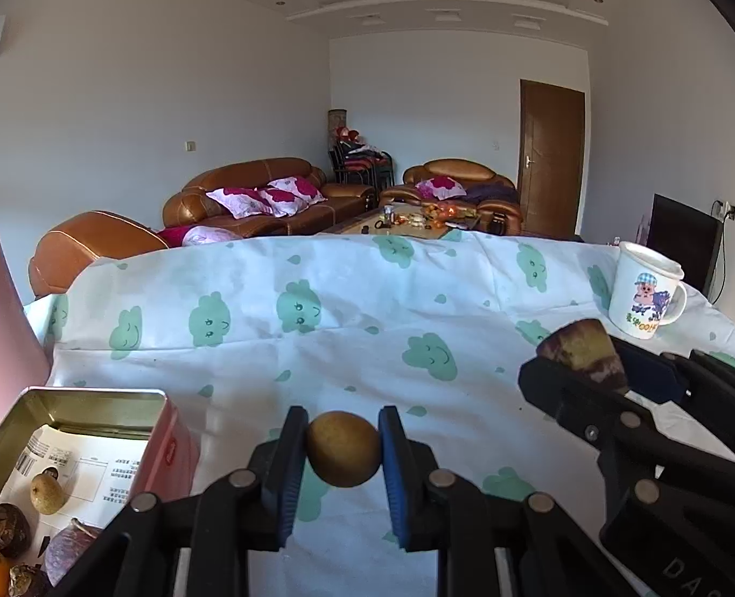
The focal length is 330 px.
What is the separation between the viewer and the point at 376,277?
0.342 metres

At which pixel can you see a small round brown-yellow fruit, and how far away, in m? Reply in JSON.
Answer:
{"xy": [344, 448], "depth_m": 0.095}

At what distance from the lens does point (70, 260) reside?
33.79 inches

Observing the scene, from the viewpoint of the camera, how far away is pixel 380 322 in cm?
32.0

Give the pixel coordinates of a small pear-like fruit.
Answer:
(47, 493)

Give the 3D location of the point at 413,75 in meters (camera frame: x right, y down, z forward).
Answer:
(0.667, -2.996, 3.644)

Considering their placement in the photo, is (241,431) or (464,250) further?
(464,250)

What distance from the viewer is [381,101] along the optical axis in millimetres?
3919

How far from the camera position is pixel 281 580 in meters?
0.104

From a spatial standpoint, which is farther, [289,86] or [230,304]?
[289,86]

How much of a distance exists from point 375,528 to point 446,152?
443.1 centimetres

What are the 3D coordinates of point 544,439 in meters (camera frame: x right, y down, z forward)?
(0.120, 0.090, 0.182)

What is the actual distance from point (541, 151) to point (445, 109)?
4.413ft

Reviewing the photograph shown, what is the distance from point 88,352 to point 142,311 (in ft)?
0.250

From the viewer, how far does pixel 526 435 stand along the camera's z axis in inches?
7.35

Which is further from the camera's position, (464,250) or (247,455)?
(464,250)

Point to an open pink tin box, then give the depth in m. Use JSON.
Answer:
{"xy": [89, 396], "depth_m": 0.149}

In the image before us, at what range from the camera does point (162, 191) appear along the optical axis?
217.2cm

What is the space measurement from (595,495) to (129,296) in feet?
1.443

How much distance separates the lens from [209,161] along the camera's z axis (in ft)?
8.381
